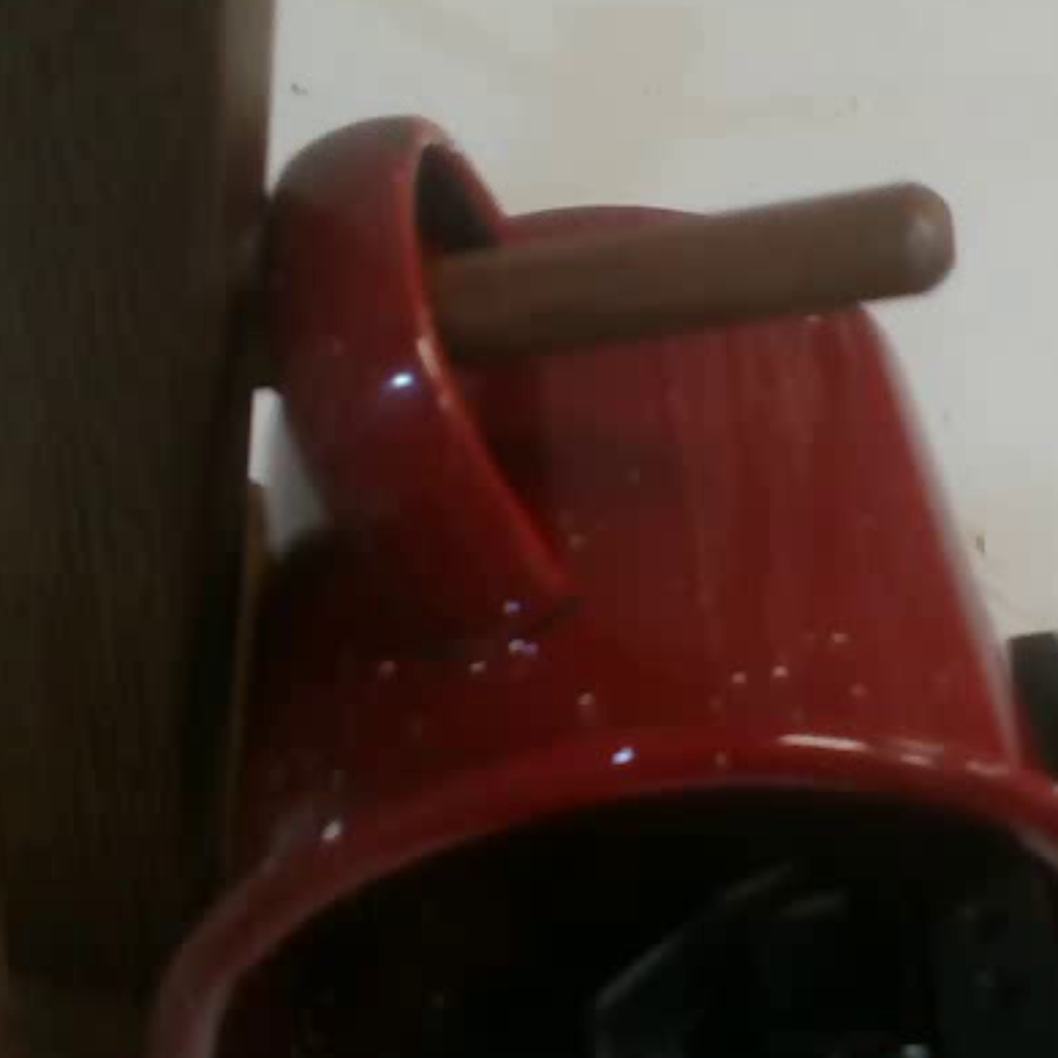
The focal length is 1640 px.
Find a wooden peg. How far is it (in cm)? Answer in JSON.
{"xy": [700, 270], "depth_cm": 13.7}
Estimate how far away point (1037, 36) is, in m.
0.479
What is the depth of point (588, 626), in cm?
13.3
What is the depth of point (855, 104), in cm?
43.5
